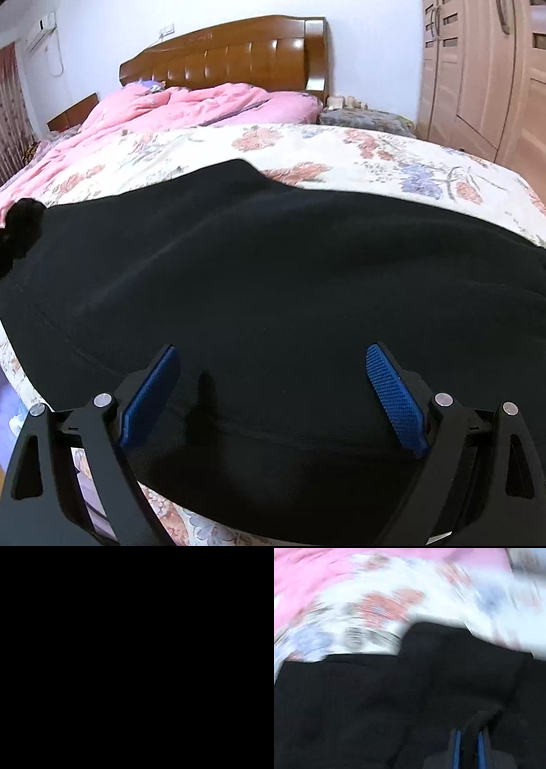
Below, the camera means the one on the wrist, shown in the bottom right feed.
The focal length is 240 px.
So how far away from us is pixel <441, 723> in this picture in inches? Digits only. 7.3
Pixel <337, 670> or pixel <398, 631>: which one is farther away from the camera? pixel <398, 631>
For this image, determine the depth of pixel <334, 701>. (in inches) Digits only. 8.2
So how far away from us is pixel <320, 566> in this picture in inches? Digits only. 27.3
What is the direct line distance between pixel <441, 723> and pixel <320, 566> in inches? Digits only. 27.4
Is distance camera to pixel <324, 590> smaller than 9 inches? no
